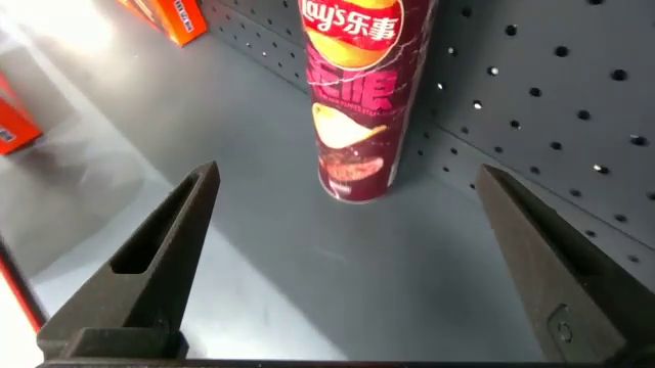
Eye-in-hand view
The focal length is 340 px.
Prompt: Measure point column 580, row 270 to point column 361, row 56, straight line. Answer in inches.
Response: 4.7 inches

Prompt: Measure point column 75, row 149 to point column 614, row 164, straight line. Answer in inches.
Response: 16.9 inches

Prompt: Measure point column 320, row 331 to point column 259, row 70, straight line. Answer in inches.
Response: 10.8 inches

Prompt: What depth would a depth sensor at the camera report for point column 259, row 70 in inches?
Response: 14.5 inches

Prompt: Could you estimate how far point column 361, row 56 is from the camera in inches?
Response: 6.2 inches

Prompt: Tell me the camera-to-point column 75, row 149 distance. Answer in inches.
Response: 13.0 inches

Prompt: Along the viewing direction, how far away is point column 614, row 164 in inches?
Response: 6.7 inches

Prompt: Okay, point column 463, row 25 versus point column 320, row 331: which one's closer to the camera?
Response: point column 463, row 25

